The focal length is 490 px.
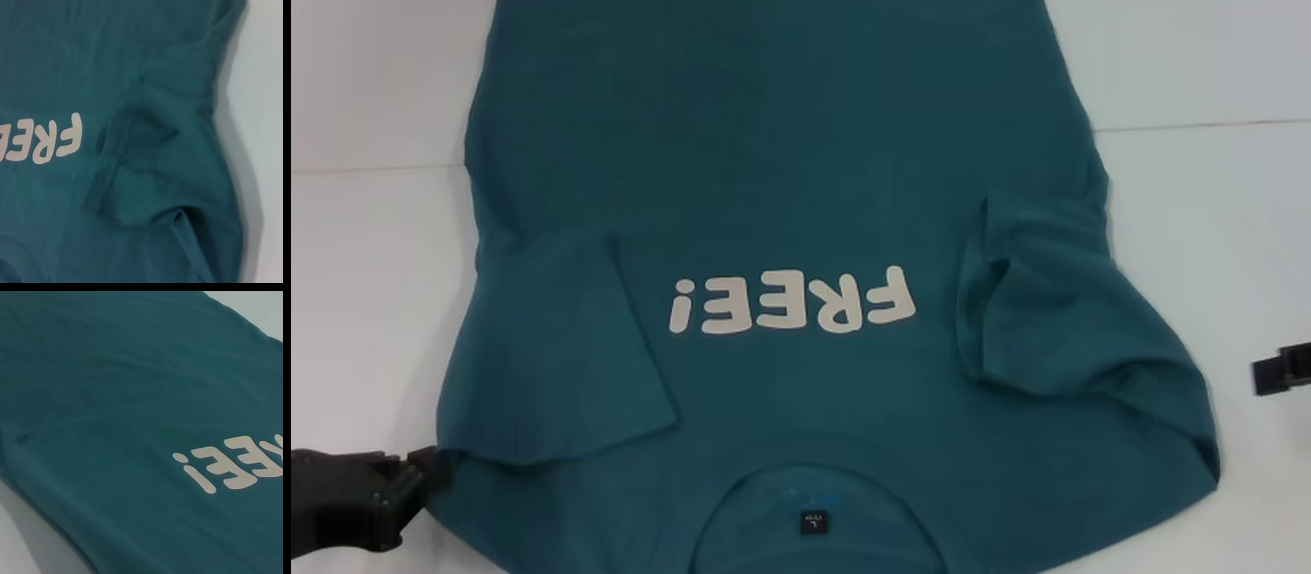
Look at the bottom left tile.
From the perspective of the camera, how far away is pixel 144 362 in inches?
20.77

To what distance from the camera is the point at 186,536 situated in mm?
316

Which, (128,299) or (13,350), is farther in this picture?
(128,299)

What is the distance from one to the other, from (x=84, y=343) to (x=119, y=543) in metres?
0.287

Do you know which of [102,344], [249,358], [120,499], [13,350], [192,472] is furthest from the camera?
[249,358]

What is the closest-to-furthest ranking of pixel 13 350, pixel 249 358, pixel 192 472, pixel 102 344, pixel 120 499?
pixel 120 499, pixel 192 472, pixel 13 350, pixel 102 344, pixel 249 358

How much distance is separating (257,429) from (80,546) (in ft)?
0.799

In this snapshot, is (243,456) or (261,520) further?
(243,456)

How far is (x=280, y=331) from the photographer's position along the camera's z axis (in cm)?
76.5

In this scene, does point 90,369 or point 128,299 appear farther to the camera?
point 128,299

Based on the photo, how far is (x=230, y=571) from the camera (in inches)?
11.89

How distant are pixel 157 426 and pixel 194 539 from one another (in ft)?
0.434

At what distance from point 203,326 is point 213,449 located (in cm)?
31.0

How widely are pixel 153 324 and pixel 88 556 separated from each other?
0.414 m

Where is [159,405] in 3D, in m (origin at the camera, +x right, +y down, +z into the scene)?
(0.017, -0.026, 0.457)

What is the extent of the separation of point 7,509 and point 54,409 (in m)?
0.121

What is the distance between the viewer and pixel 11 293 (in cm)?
58.3

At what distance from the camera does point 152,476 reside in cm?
36.1

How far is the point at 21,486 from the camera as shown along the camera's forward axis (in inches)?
12.40

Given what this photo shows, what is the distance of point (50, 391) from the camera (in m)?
0.424

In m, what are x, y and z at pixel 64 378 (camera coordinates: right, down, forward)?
(-0.071, -0.050, 0.450)

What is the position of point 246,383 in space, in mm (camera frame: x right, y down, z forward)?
(118, -55, 553)

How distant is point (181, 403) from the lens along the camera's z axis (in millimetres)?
471
